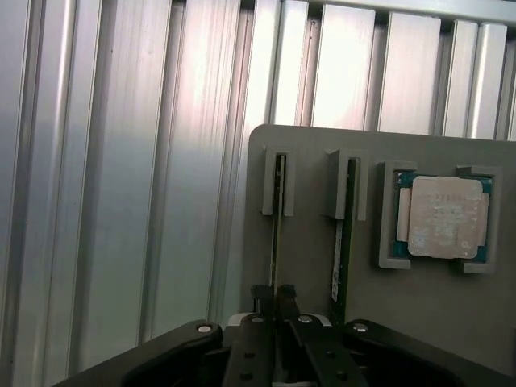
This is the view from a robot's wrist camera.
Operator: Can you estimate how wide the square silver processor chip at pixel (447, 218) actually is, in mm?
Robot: 49
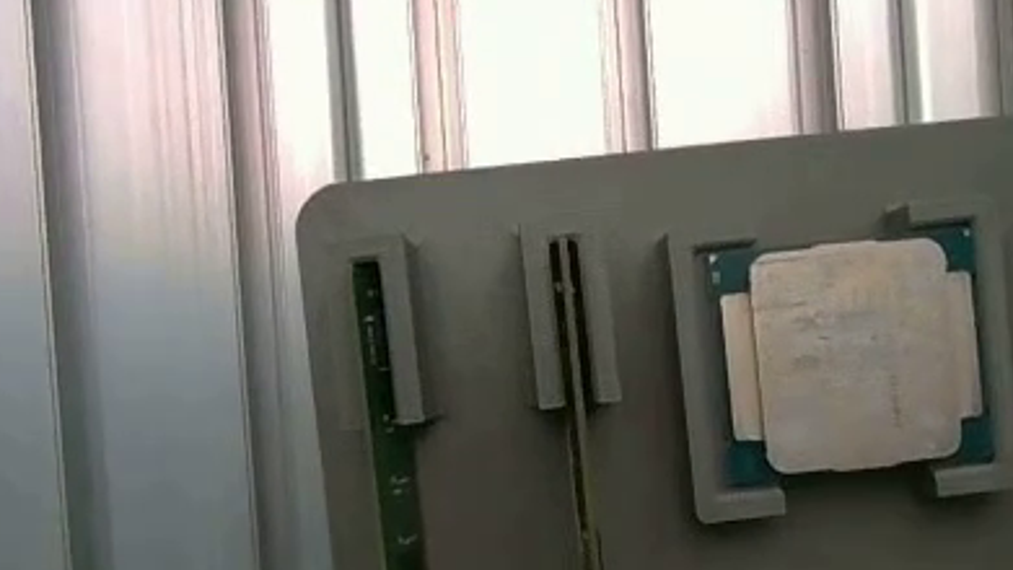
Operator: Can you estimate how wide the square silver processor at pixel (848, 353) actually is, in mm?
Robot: 44
